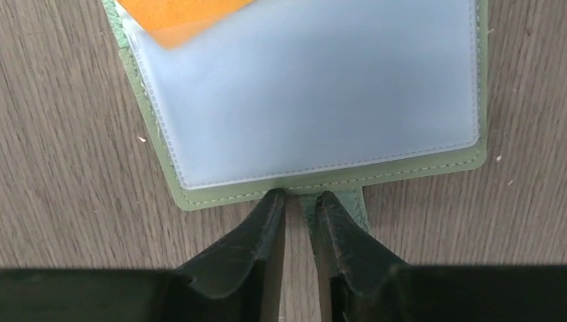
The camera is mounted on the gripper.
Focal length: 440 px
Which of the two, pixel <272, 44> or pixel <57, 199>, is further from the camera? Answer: Pixel <57, 199>.
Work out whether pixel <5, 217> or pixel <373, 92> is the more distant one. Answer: Pixel <5, 217>.
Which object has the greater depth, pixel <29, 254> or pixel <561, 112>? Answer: Pixel <29, 254>.
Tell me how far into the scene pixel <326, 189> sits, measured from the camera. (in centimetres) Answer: 14 centimeters.
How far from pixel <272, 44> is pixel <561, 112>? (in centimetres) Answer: 10 centimeters.
